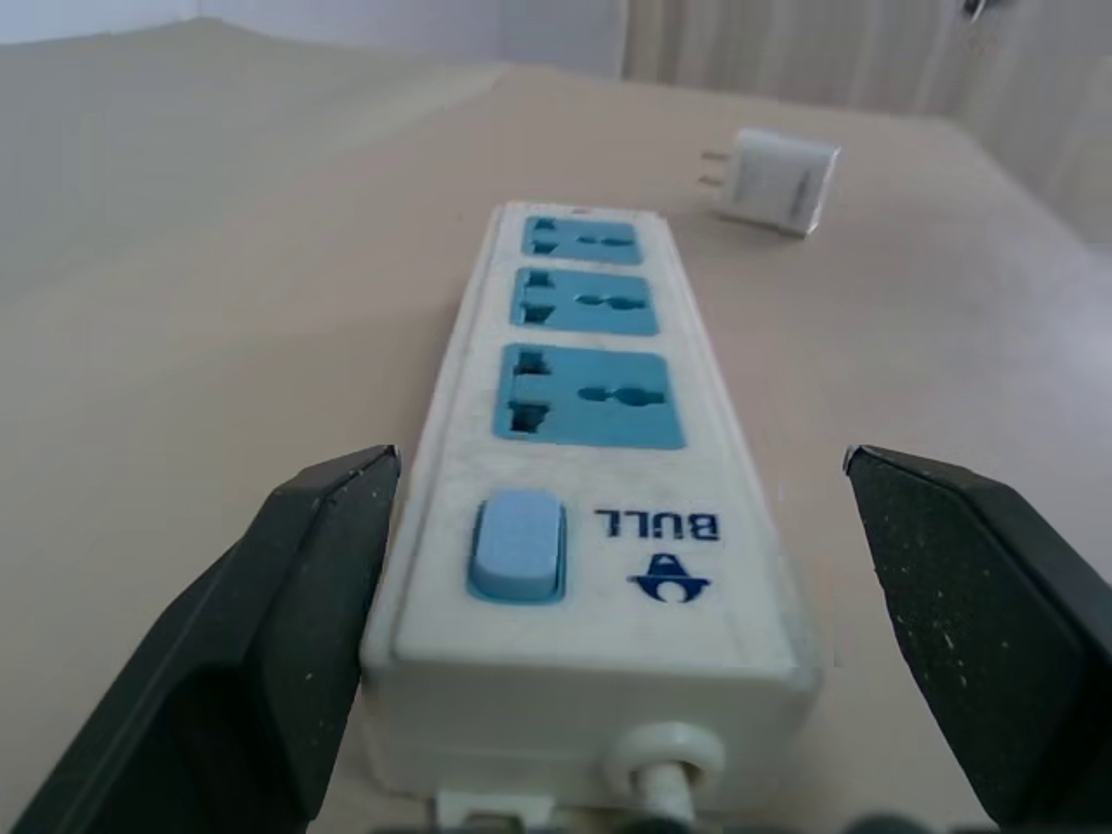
Viewing this photo the right way up, on which side of the blue rocker switch does the charger appear: right or left?
=> right
To push the charger away from the blue rocker switch, which side of the charger does my hand go on, right or left, from the camera's view?
=> left
If they were matching objects, which would take up fewer pixels in this wrist-camera shot, the blue rocker switch or the charger?
=> the charger
Suppose a depth sensor's output is colored so far things are bright and near things are dark. Which of the charger or the blue rocker switch shows up darker?
=> the blue rocker switch
